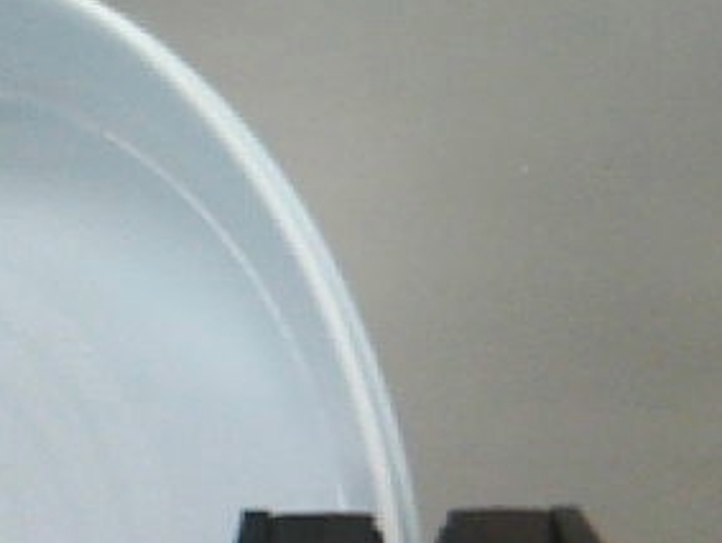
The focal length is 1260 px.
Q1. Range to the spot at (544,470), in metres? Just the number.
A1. 1.262

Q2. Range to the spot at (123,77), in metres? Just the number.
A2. 0.145

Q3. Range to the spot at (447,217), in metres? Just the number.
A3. 1.529

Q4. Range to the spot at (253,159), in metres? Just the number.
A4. 0.135

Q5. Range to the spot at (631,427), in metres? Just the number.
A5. 1.310

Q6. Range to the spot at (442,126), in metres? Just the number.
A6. 1.656

